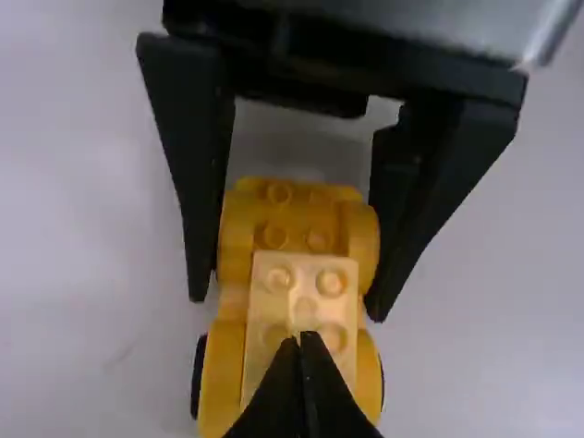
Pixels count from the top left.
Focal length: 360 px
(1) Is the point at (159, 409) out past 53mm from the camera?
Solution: yep
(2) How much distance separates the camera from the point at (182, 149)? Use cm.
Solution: approx. 9.8cm
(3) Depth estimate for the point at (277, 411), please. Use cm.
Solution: approx. 5.8cm
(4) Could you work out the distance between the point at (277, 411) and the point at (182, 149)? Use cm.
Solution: approx. 7.0cm
